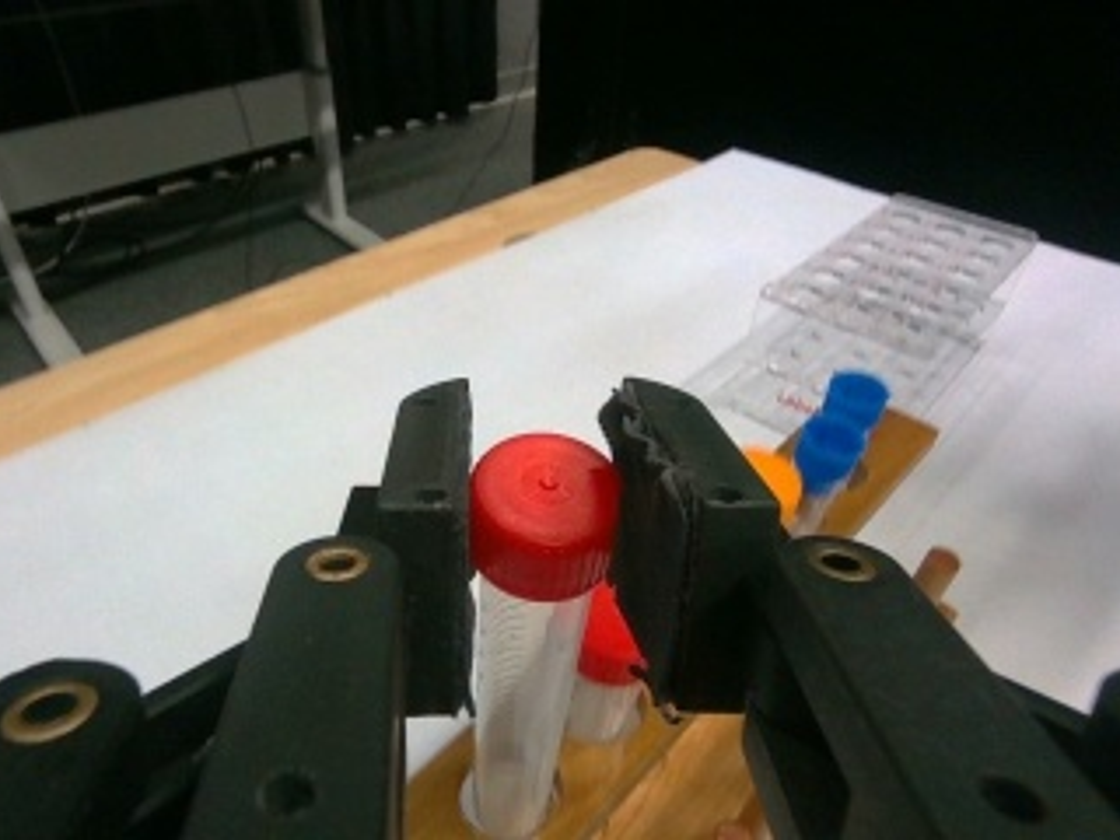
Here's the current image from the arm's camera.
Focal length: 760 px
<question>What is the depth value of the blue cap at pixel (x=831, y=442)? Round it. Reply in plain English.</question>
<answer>The depth is 20 cm.</answer>
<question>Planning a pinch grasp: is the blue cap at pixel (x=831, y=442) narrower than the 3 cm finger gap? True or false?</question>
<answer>True.</answer>
